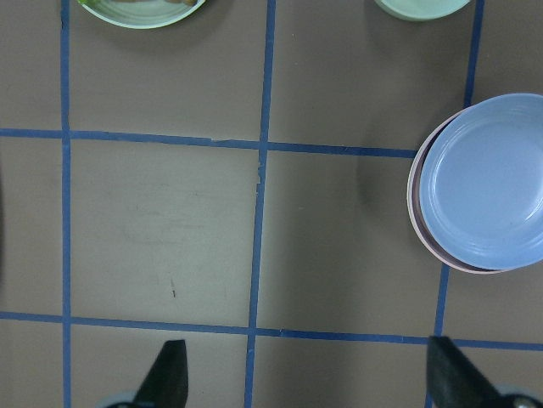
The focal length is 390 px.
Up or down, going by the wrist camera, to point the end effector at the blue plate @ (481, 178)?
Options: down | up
up
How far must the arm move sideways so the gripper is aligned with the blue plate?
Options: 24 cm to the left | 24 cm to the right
24 cm to the right
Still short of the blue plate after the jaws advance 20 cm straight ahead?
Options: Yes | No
Yes
